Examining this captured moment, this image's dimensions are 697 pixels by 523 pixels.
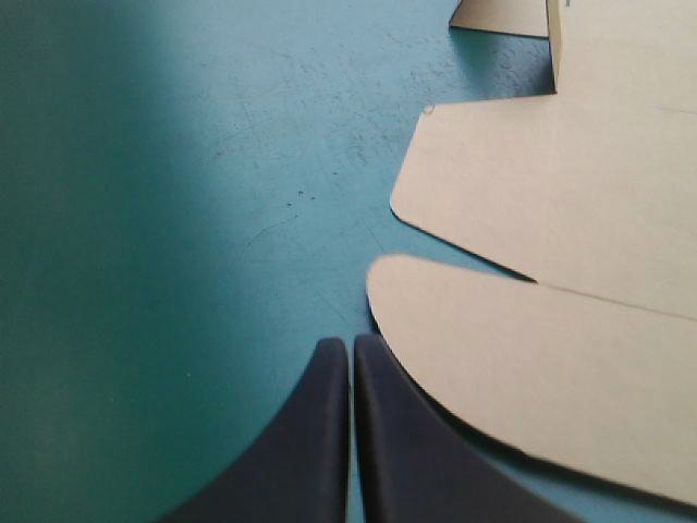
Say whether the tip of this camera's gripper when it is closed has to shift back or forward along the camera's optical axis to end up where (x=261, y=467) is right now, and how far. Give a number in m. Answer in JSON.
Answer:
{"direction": "back", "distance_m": 0.050}

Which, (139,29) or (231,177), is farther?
(139,29)

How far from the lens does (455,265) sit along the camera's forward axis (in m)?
0.33

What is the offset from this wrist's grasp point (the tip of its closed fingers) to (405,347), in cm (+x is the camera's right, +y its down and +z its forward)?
(3.1, 2.8, 16.7)

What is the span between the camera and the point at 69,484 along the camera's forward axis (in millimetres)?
252

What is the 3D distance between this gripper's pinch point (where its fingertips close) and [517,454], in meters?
0.17

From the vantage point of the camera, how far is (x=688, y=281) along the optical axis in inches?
12.06

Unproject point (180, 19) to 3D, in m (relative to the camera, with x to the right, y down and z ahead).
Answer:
(-0.168, -0.222, 0.557)

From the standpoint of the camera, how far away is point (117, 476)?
9.95 inches

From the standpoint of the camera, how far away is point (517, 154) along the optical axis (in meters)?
0.39

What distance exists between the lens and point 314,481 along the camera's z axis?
6.7 centimetres

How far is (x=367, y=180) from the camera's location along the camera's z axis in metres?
0.38

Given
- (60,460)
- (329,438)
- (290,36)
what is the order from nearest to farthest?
(329,438), (60,460), (290,36)

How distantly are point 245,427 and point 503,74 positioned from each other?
35.5 cm

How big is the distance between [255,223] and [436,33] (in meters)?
0.28

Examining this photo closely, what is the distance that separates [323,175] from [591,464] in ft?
0.78

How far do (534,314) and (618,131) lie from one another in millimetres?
184

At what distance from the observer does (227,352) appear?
29.3 cm

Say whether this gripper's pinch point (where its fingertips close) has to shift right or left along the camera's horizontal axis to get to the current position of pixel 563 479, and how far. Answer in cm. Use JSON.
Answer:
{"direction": "right", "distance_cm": 9.6}

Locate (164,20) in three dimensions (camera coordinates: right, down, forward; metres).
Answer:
(-0.184, -0.220, 0.557)

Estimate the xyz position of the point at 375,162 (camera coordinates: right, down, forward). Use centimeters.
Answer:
(2.2, -5.3, 39.3)

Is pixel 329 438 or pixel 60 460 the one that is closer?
pixel 329 438

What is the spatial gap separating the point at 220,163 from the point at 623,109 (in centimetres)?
30.8

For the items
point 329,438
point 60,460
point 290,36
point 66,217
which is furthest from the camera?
point 290,36

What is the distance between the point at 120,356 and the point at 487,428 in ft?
0.64

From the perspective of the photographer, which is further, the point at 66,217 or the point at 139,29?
the point at 139,29

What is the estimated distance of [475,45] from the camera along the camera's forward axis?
0.50 meters
